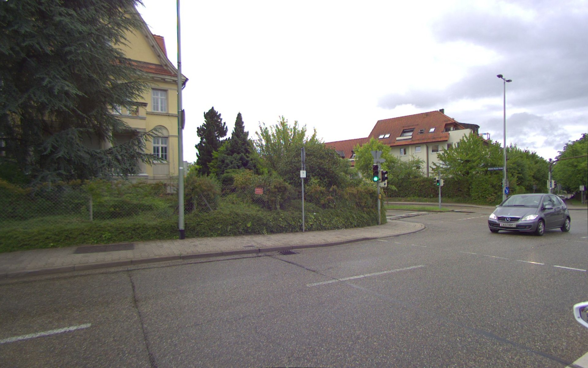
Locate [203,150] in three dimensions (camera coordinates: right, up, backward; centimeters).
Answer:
(-698, 256, -2273)

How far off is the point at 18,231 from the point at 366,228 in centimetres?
1101

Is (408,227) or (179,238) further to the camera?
(408,227)

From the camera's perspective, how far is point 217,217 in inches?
379

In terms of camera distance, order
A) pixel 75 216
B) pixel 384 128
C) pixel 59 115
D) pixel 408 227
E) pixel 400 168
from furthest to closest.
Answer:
1. pixel 384 128
2. pixel 400 168
3. pixel 408 227
4. pixel 59 115
5. pixel 75 216

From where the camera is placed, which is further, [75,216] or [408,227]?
[408,227]

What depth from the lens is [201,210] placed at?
974 cm

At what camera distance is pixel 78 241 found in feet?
25.7

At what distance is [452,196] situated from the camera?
38.1 m

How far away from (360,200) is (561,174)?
53600 mm

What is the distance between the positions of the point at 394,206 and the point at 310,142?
664 inches

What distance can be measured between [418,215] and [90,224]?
20.9 m

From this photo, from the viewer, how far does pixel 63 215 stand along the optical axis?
8.79 meters

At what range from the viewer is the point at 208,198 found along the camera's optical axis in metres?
10.6

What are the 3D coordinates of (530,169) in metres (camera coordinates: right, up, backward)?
(41.76, 2.86, -53.78)

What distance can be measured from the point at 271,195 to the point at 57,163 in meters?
7.64

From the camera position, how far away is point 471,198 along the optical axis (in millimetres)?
36187

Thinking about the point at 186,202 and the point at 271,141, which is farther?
the point at 271,141

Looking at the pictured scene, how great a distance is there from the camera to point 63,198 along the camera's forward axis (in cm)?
957

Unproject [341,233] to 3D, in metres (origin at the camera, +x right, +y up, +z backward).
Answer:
(1.58, -1.62, -10.66)

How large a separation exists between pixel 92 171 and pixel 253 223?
20.3 ft

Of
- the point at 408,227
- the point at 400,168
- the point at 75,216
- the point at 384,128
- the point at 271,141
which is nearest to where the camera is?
the point at 75,216

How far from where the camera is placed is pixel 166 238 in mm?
8675
